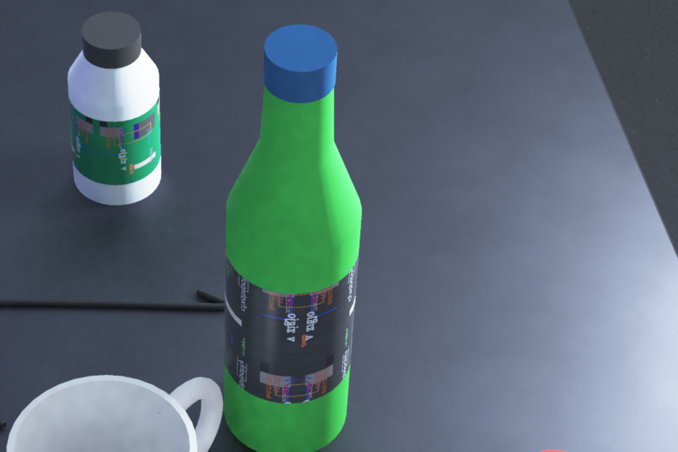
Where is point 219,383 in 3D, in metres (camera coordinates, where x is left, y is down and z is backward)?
(0.059, 0.078, -1.013)

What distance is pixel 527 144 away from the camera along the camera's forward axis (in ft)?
3.760

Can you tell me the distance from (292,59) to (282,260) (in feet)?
0.322

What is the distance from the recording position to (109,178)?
1083 millimetres

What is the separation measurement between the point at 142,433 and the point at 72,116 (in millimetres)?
215

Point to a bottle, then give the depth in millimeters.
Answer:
[114, 112], 1050 millimeters

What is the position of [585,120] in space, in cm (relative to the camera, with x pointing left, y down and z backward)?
(-14.0, -6.0, -116.2)

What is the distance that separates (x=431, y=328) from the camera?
1045mm

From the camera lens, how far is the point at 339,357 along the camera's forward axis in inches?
37.33

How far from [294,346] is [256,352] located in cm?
2.0

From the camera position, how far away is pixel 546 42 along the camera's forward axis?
1.209 metres

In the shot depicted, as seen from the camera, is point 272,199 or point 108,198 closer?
point 272,199

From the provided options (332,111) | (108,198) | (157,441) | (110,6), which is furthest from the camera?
(110,6)

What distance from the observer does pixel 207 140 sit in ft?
3.728

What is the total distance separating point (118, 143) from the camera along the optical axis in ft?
3.494

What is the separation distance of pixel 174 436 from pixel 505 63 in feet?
1.254

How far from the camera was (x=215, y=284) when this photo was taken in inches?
41.71

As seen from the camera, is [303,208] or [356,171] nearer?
[303,208]
